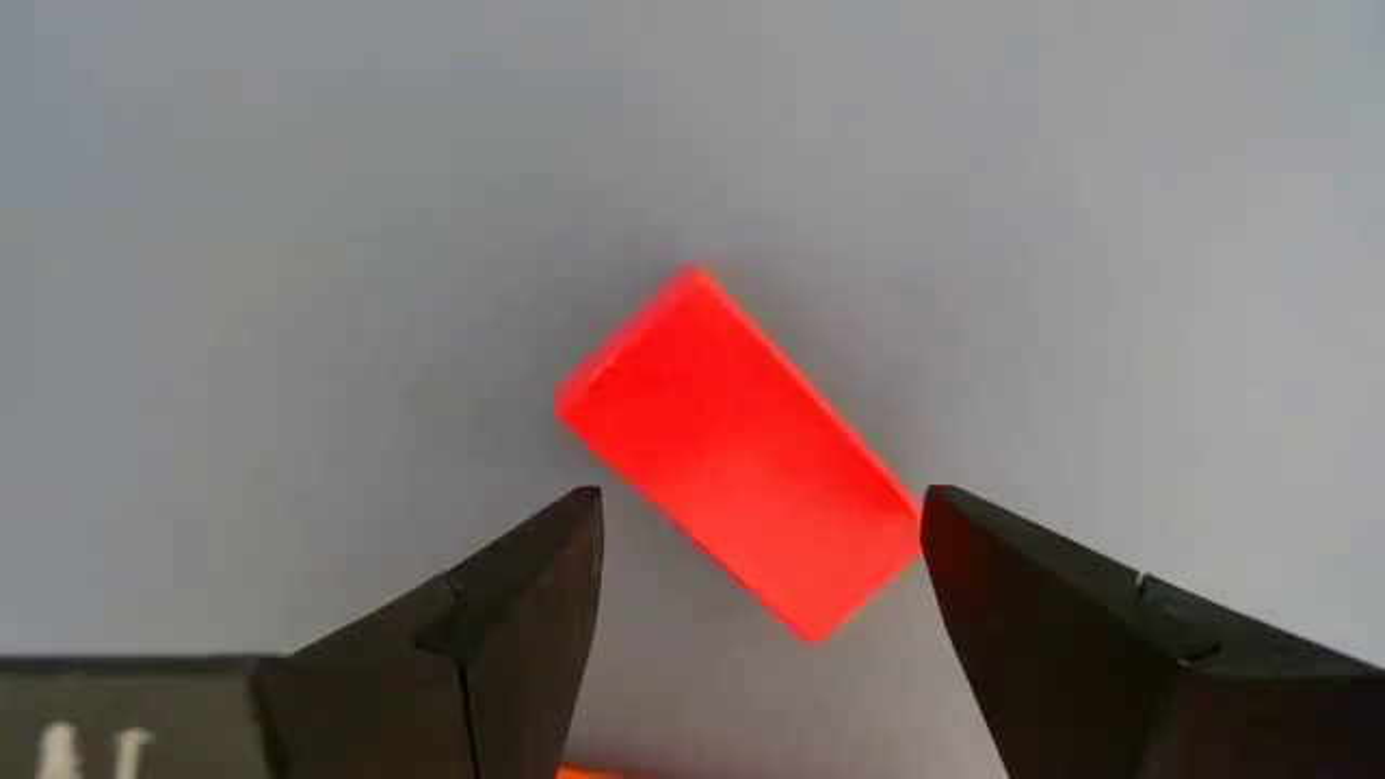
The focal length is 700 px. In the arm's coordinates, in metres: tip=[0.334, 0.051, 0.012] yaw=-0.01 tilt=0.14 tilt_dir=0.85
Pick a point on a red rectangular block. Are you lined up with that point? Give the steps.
Red rectangular block: at (734, 459)
Spot straight below the gripper: (758, 507)
Offset right in the image ~ -0.003 m
Offset up in the image ~ 0.009 m
Image right, in the arm's axes = (cos(yaw), sin(yaw)) = (cos(-0.01), sin(-0.01)) = (1.000, -0.010)
Image up, in the arm's axes = (-sin(yaw), cos(yaw)) = (0.010, 1.000)
Move = offset right * image right + offset up * image up = -0.003 * (1.000, -0.010) + 0.009 * (0.010, 1.000) = (-0.003, 0.009) m
New position = tip + move = (0.334, 0.051) + (-0.003, 0.009) = (0.331, 0.060) m
Distance to move = sqrt((-0.003)**2 + 0.009**2) = 0.009 m
Lined up (within 0.02 m)? 0.009 < 0.02, so yes
